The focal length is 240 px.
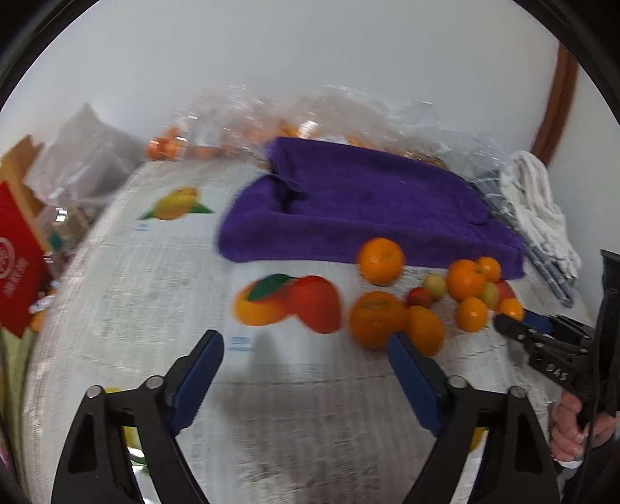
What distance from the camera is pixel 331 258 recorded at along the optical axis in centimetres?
20.8

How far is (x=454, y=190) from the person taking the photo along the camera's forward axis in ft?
1.158

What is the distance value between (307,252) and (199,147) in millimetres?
252

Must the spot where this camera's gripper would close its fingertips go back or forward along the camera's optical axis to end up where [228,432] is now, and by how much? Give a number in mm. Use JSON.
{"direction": "back", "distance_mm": 21}

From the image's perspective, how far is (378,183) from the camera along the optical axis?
0.325 m

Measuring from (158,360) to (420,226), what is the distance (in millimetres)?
301

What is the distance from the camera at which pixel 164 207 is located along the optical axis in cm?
23.3

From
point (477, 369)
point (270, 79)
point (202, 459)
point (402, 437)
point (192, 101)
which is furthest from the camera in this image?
point (270, 79)

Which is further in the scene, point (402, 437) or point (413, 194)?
point (413, 194)

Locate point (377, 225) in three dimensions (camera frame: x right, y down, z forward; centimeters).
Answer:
(6.0, -3.7, 19.6)

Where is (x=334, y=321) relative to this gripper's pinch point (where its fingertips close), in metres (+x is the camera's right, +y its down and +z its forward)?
(0.021, 0.004, 0.043)

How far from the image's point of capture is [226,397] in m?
0.125

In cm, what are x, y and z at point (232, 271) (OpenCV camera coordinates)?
(-6.1, 0.2, 19.1)

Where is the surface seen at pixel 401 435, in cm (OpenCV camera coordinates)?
(6.1, 10.8, 11.8)

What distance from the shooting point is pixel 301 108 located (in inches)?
13.22

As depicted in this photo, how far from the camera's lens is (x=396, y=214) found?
27.6 centimetres

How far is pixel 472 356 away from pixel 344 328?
12.3 cm

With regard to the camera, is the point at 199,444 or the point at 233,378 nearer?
the point at 199,444

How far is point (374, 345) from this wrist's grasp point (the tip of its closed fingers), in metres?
0.051

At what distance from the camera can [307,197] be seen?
0.876 ft

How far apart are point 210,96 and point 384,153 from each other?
301 mm

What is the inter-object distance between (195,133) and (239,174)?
111mm

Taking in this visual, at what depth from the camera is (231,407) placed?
12.2 centimetres

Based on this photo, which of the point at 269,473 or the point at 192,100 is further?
the point at 192,100

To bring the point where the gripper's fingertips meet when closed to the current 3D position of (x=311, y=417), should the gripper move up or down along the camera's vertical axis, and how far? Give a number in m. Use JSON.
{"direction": "down", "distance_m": 0.055}

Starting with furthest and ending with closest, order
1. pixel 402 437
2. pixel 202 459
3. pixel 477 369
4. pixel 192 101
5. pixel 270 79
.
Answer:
pixel 270 79, pixel 192 101, pixel 477 369, pixel 402 437, pixel 202 459

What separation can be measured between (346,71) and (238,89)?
204 mm
